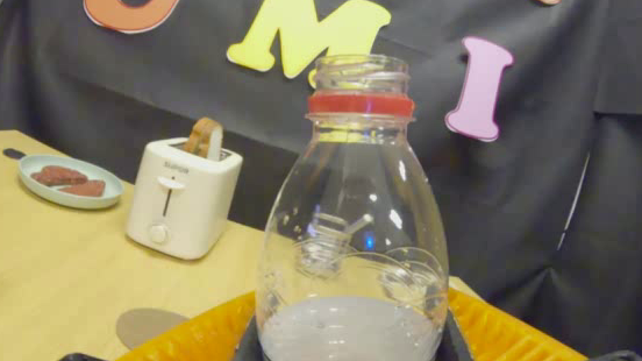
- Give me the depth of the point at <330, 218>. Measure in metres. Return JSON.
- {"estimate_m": 0.105}
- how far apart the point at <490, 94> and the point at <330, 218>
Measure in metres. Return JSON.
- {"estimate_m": 0.915}
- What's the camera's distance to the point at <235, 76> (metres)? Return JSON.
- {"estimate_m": 0.798}
